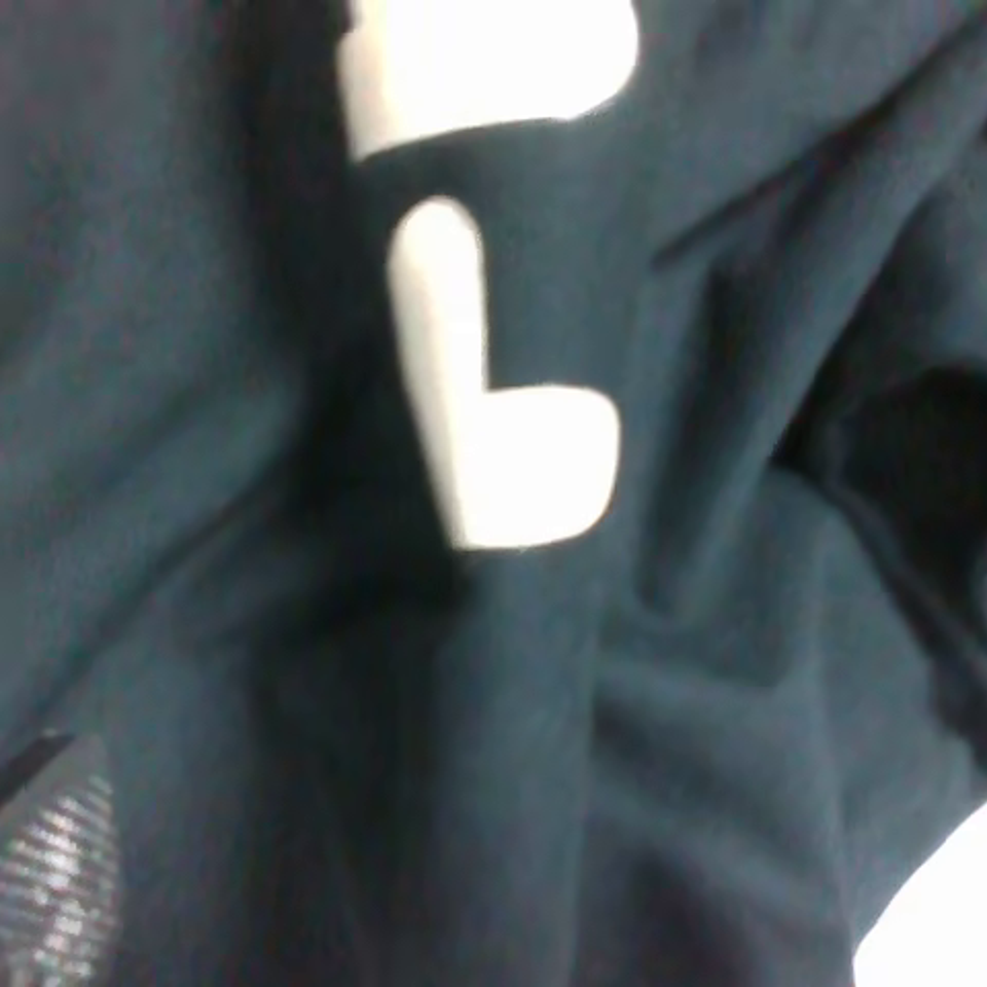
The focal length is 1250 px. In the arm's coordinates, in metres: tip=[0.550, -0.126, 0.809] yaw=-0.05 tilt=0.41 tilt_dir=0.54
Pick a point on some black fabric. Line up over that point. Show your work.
Black fabric: at (654, 751)
Where the gripper would land: (400, 627)
Gap right in the picture ≈ 0.038 m
Gap up in the picture ≈ -0.020 m
Picture right, in the arm's axes = (cos(yaw), sin(yaw)) = (cos(-0.05), sin(-0.05)) = (0.999, -0.050)
Picture up, in the arm's axes = (-sin(yaw), cos(yaw)) = (0.050, 0.999)
Move = gap right · picture right + gap up · picture up = 0.038 · (0.999, -0.050) + (-0.020) · (0.050, 0.999) = (0.037, -0.022) m
Target = tip + move = (0.550, -0.126) + (0.037, -0.022) = (0.587, -0.148) m
Length of the move = √(0.037² + (-0.022)²) = 0.043 m
Already lined up (within 0.02 m)? 0.043 ≥ 0.02, so no
